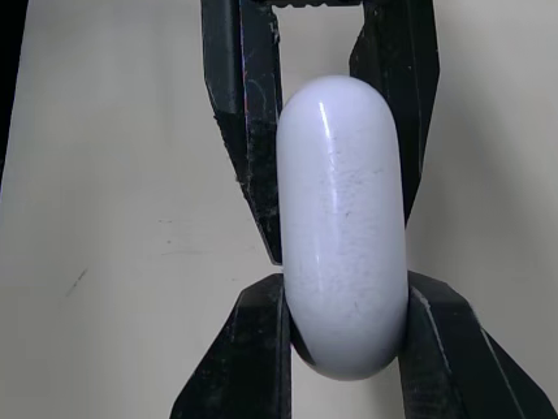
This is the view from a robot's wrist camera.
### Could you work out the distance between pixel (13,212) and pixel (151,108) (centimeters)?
7.6 cm

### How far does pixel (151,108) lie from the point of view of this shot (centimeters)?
24.5 cm

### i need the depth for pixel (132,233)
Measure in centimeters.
21.2 cm

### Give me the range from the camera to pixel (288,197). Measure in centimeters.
8.2 cm

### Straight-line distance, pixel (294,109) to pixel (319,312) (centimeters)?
3.3 cm

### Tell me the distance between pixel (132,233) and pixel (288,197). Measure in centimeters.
14.5 cm

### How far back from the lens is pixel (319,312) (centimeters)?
7.6 cm

